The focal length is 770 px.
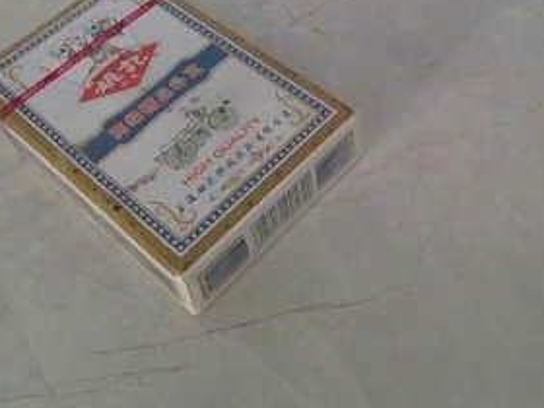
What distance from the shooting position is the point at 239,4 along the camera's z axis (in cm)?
23.3

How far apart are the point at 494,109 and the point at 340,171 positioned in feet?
0.15

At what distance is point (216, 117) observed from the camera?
188 millimetres

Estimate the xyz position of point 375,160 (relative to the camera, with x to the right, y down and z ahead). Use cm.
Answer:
(2.7, -1.2, 19.8)

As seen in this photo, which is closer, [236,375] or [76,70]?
[236,375]

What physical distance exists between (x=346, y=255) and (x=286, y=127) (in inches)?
1.33

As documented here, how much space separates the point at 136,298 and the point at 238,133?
46 mm

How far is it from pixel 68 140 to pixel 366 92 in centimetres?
8.1

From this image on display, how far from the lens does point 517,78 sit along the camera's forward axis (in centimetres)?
20.8

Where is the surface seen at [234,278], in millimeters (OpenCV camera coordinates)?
(-9, 17, 182)

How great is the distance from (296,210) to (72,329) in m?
0.06

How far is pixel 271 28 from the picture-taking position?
22.7 cm

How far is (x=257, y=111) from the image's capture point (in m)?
0.19

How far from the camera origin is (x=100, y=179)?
182 millimetres

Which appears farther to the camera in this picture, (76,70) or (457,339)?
(76,70)

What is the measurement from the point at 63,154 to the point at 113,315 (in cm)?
4.1

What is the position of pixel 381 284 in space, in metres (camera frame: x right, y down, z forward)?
(0.026, 0.018, 0.180)

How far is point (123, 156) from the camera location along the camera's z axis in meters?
0.18

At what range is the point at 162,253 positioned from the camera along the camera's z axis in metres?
0.17

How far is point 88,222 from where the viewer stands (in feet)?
0.65
